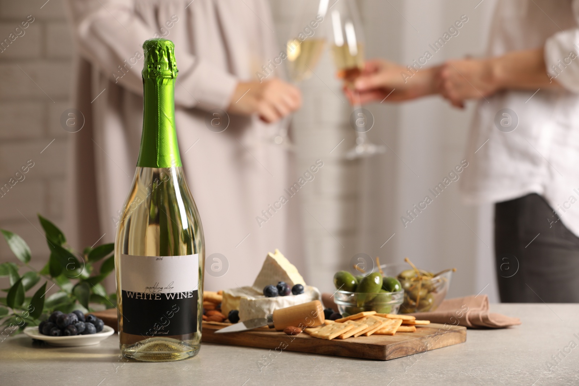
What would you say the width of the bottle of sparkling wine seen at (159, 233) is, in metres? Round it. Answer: Maybe 0.08 m.
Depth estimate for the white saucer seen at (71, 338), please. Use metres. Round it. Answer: Its depth is about 0.93 m.
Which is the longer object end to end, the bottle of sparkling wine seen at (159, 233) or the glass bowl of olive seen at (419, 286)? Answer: It's the bottle of sparkling wine.
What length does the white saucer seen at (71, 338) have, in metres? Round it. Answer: Maybe 0.09 m.
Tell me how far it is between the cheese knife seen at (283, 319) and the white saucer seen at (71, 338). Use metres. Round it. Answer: That's roughly 0.22 m.
